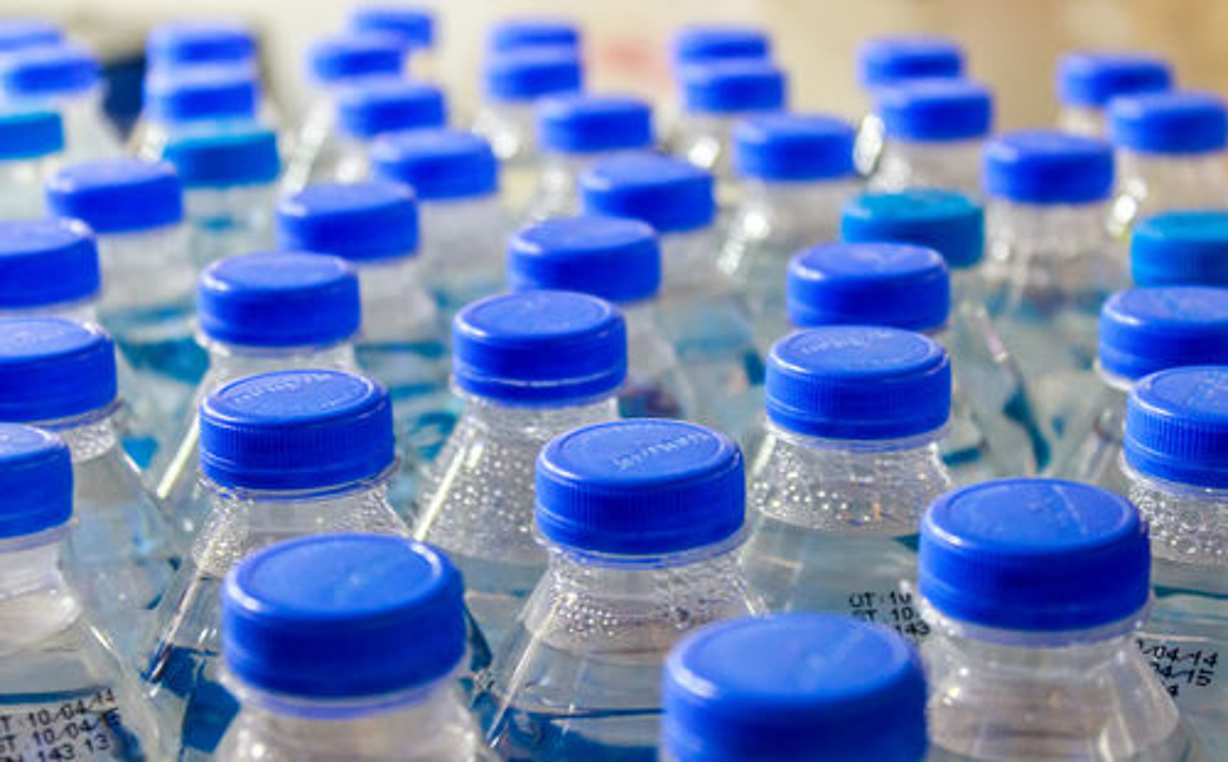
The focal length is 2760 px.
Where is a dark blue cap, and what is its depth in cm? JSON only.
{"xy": [342, 618], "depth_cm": 35.0}
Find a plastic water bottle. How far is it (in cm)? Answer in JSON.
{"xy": [509, 431], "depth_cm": 46.6}
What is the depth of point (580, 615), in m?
0.403
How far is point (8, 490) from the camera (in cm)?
40.4
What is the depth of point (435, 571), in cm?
36.4
